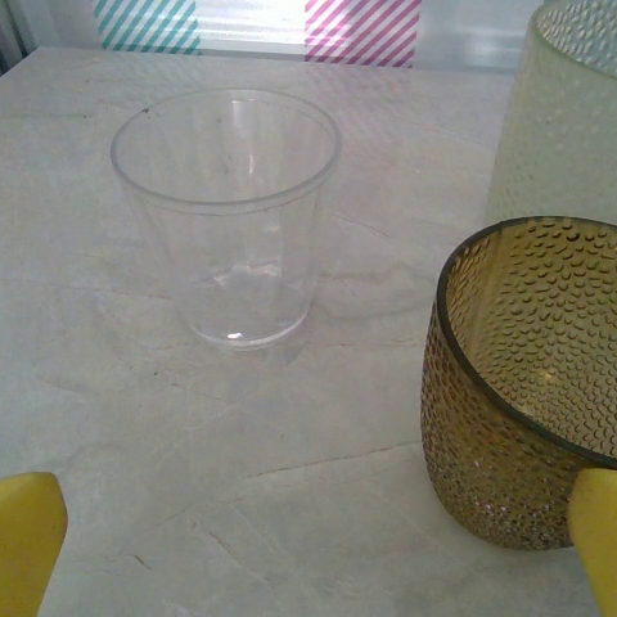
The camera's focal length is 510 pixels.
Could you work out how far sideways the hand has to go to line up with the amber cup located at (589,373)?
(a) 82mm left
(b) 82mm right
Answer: b
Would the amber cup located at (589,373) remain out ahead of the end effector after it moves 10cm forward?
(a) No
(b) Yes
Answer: a
